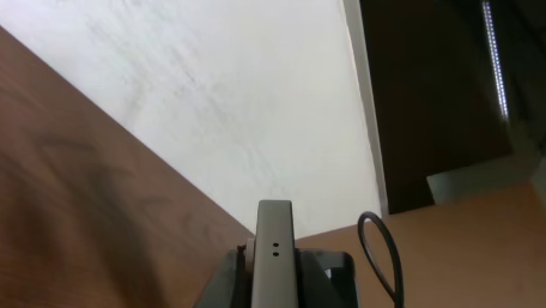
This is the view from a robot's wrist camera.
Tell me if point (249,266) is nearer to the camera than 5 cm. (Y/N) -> N
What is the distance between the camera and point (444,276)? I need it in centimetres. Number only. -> 98.6
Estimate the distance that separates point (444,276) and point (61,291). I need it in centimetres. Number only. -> 88.5
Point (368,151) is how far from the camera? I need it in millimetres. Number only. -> 793
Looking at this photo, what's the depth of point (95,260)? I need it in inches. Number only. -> 18.5
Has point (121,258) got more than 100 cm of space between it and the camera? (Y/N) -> N
